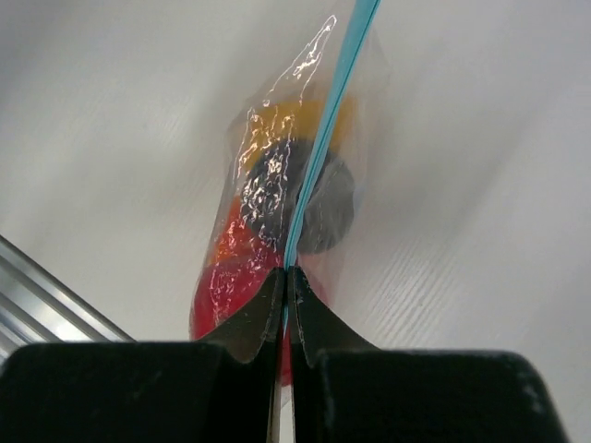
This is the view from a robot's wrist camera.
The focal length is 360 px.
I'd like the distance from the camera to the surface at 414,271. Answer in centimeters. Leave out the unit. 29.6
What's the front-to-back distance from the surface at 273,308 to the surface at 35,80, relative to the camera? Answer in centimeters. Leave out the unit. 23.1
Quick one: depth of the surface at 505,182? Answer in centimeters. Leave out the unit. 28.5
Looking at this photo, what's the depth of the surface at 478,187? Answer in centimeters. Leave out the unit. 28.7
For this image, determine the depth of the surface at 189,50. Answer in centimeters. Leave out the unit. 31.1
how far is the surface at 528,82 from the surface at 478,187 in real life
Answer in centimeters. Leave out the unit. 8.9
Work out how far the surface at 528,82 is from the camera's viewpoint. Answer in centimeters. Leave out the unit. 27.9
